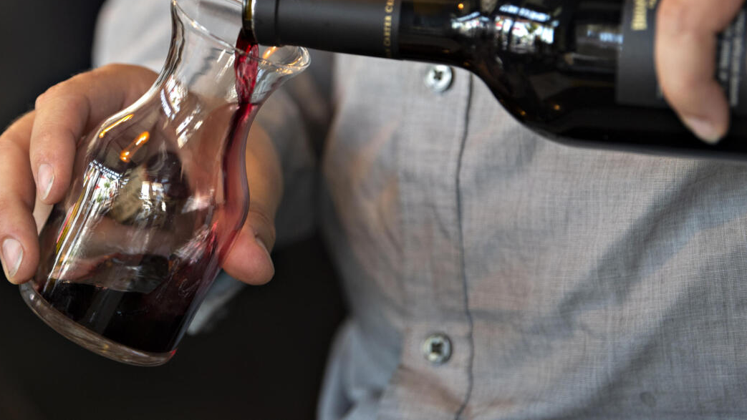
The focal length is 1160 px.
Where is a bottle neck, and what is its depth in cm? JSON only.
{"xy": [363, 13], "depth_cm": 41.0}
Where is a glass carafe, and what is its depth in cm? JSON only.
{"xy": [157, 191], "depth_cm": 44.2}
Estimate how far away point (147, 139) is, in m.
0.448
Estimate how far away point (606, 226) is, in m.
0.513
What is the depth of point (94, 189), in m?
0.445
